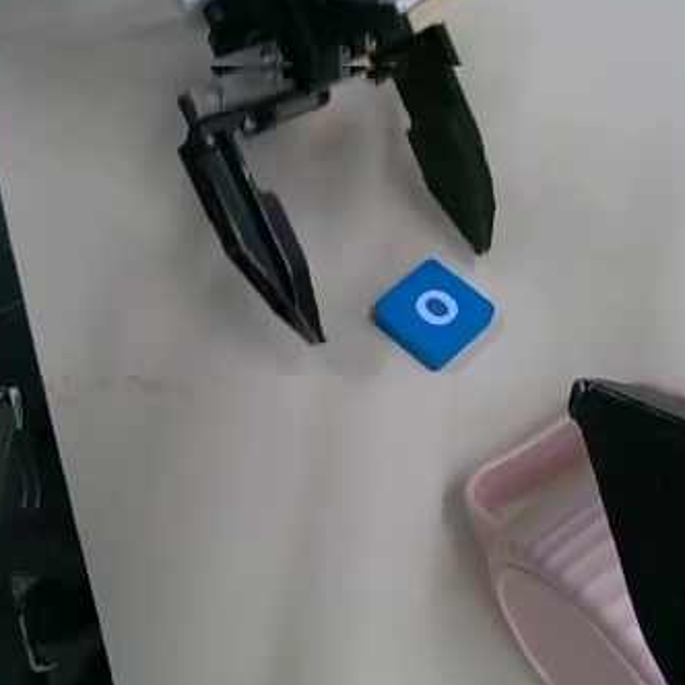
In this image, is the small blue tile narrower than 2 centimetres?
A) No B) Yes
A
